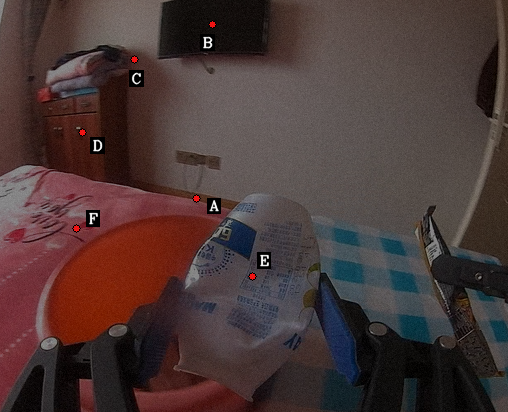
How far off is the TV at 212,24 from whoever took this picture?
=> It's about 1.21 metres away.
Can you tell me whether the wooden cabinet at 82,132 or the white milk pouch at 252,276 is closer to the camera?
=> The white milk pouch is nearer.
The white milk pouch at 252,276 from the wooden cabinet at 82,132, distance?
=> 2.01 metres
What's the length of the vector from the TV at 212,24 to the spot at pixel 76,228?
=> Around 1.32 metres, point to point.
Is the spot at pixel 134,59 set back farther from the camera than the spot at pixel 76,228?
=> yes
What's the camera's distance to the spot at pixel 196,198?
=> 1.85 metres, roughly.
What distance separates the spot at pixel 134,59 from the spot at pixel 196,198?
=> ~1.18 metres
